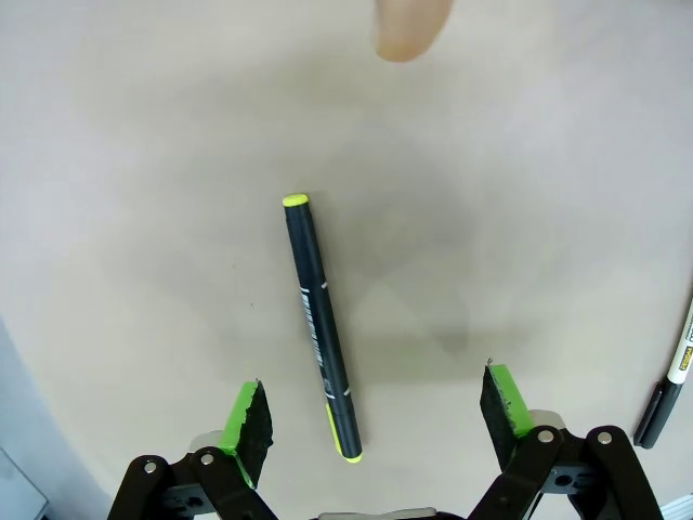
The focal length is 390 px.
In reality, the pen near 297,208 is 0.010m wide.
